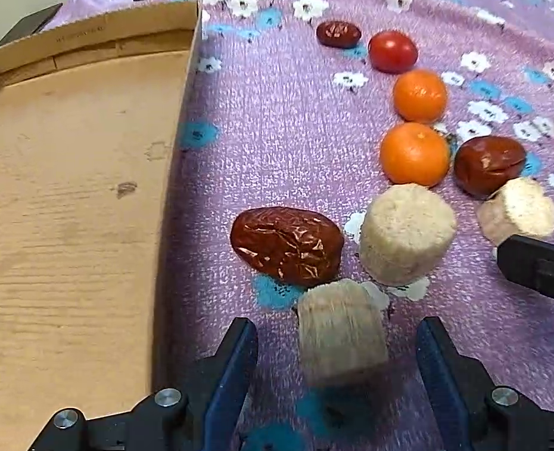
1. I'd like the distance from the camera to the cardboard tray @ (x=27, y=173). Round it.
18 cm
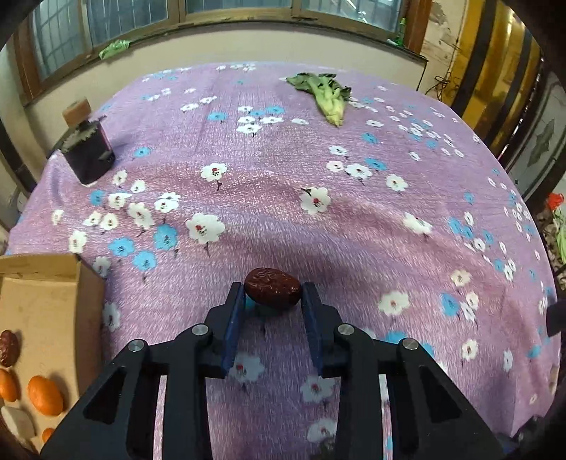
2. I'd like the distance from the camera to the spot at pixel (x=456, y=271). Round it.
13 cm
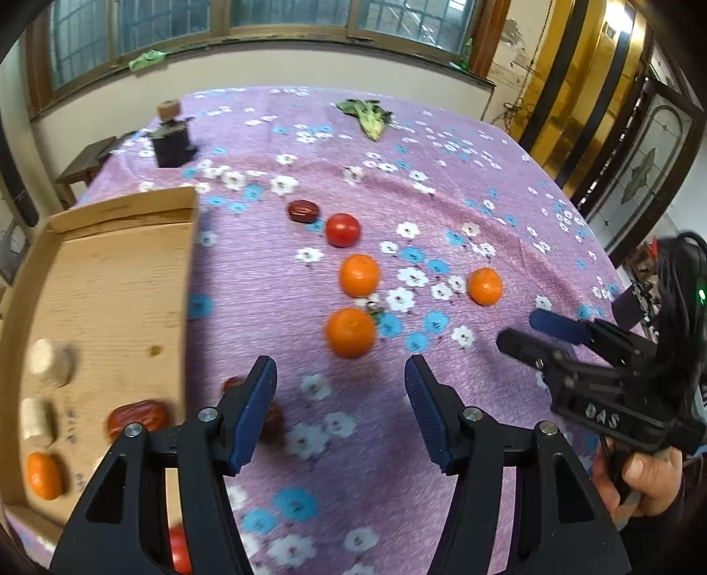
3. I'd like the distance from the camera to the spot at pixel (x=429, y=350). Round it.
19 cm
